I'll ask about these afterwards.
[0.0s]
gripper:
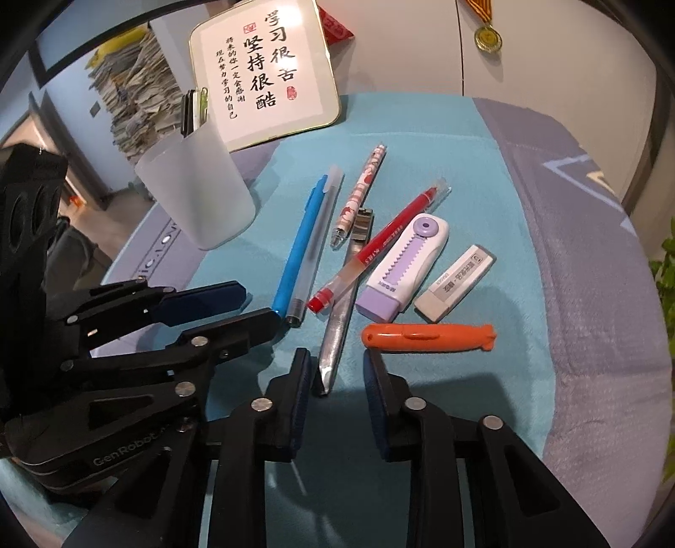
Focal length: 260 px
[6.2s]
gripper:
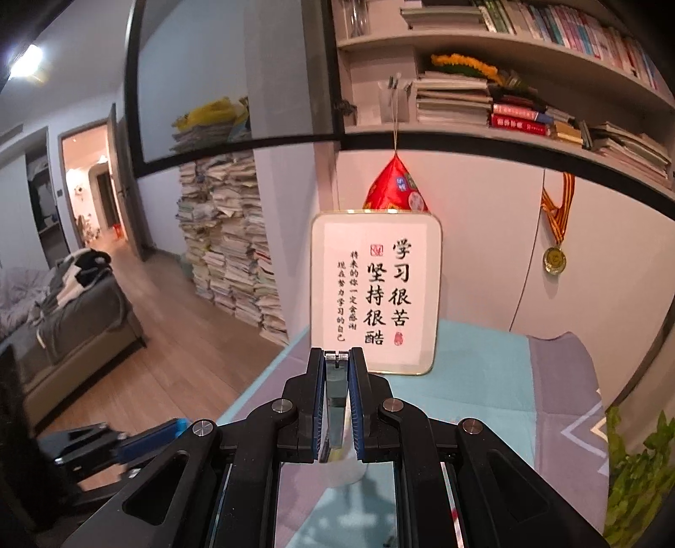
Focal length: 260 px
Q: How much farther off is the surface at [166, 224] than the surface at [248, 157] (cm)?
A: Approximately 136.5 cm.
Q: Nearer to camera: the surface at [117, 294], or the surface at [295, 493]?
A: The closer one is the surface at [295, 493].
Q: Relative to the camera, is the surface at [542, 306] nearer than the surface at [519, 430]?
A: No.
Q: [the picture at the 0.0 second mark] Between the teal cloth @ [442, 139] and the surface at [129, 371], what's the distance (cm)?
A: Around 30.6 cm, point to point.
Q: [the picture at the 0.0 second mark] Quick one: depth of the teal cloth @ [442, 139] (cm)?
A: 22.4 cm from the camera.
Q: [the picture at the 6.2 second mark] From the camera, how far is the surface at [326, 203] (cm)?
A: 67.7 cm.
